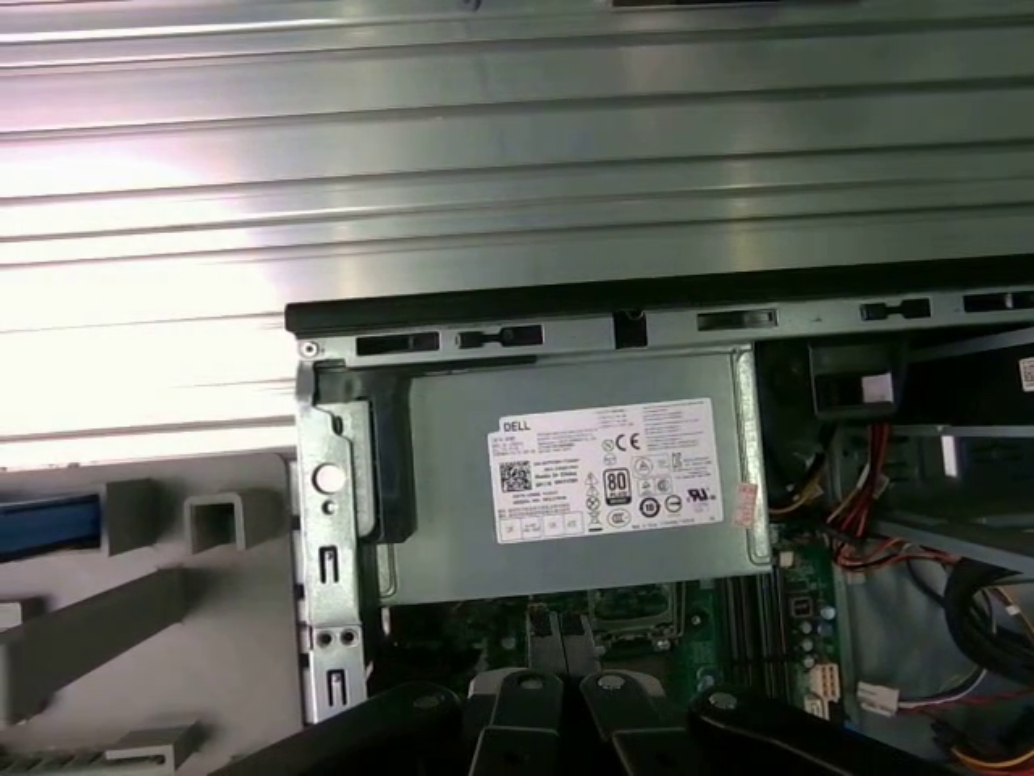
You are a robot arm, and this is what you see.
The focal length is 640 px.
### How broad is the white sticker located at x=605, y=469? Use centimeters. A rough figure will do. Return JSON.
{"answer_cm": 4}

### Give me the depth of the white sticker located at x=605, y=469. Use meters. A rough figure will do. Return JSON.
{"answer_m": 0.22}

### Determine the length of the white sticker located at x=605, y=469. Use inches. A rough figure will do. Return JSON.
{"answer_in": 3}

